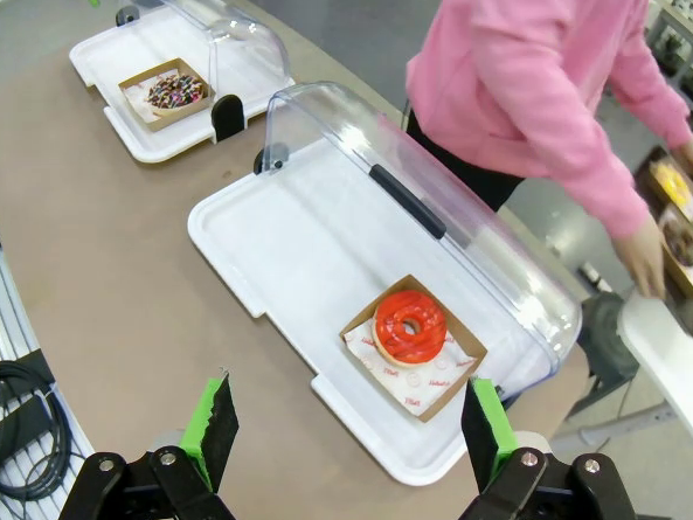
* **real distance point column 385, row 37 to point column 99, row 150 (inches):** 93.7
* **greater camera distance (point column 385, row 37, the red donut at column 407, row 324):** point column 385, row 37
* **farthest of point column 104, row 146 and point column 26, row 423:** point column 104, row 146
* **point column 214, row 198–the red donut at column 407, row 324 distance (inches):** 11.9
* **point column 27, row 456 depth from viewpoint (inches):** 18.3
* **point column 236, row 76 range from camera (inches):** 22.5
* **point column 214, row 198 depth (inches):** 21.6
